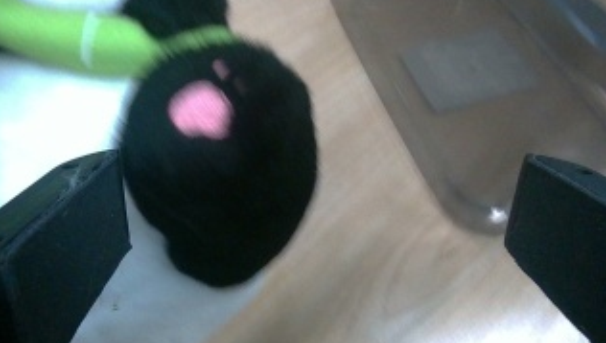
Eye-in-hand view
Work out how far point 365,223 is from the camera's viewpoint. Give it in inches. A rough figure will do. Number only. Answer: 8
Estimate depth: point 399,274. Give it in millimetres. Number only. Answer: 195
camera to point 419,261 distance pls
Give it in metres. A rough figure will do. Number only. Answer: 0.20
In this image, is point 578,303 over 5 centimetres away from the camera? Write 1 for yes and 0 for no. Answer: 1
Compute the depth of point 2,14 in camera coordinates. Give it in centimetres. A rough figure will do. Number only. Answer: 11
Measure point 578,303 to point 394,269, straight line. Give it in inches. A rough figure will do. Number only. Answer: 5
